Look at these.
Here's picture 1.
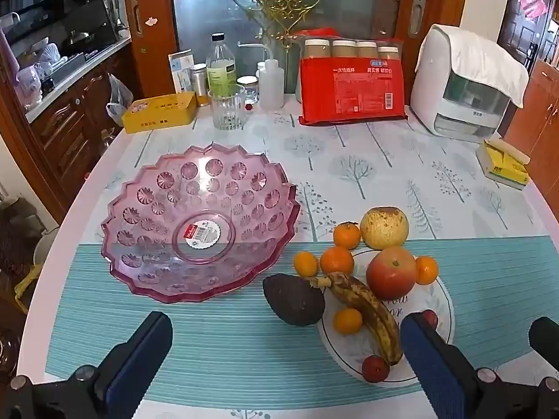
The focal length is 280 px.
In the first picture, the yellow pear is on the right.
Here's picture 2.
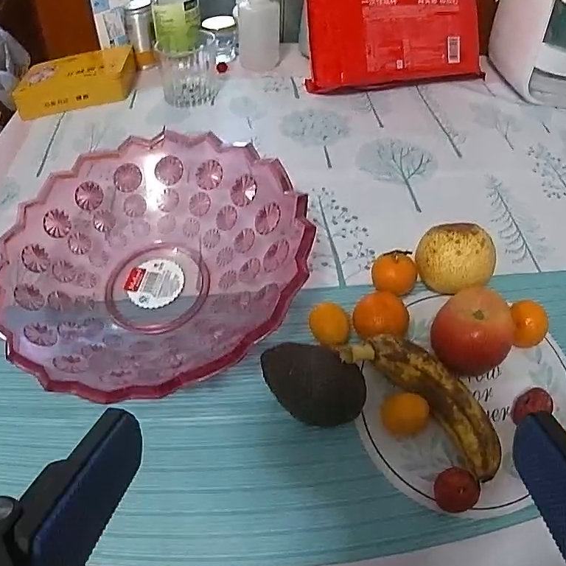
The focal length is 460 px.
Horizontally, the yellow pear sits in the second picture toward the right.
